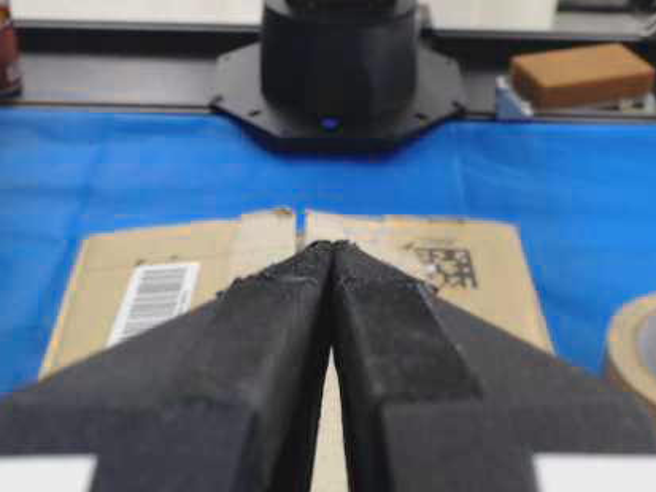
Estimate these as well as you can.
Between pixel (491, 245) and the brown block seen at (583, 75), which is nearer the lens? pixel (491, 245)
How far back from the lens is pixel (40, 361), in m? 0.567 meters
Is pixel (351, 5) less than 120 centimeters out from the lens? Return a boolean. true
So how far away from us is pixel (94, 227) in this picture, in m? 0.680 meters
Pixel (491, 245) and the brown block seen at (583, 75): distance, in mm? 408 millimeters
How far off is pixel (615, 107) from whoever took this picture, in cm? 84.5 centimeters
